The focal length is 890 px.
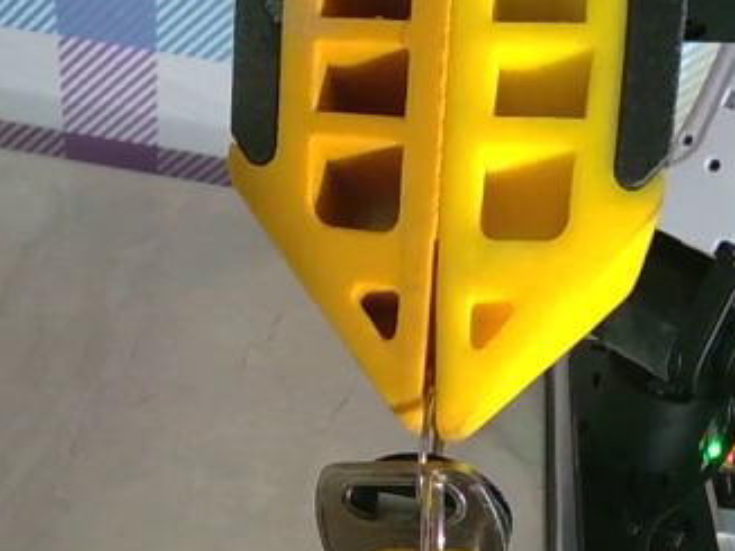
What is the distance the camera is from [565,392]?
52.3 cm

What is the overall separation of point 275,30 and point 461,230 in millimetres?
31

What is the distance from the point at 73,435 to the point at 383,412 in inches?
6.63

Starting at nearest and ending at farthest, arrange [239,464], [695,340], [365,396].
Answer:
1. [695,340]
2. [239,464]
3. [365,396]

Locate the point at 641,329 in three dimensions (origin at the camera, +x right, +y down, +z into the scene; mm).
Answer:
(129, 25, 410)

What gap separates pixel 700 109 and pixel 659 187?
334 mm

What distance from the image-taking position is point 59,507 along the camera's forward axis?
1.417 ft

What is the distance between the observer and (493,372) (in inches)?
3.84

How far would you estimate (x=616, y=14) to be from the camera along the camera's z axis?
3.63 inches

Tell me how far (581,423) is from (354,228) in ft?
1.317

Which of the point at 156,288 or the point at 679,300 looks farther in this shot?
the point at 156,288

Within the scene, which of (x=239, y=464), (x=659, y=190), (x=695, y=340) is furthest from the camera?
(x=239, y=464)

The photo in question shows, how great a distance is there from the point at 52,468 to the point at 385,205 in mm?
398

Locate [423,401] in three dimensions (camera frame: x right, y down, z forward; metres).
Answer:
(0.006, 0.014, 0.099)

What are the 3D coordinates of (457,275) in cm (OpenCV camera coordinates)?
(1.0, 0.0, 9.6)

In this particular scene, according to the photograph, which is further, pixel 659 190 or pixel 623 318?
pixel 623 318

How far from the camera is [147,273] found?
2.001 ft

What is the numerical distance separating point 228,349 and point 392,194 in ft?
1.504

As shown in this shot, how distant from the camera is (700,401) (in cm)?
42.0

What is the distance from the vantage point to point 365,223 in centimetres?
10.4

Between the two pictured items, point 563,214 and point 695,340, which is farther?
point 695,340

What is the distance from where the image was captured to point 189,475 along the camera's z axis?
0.457 metres

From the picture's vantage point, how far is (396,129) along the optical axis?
0.315 feet
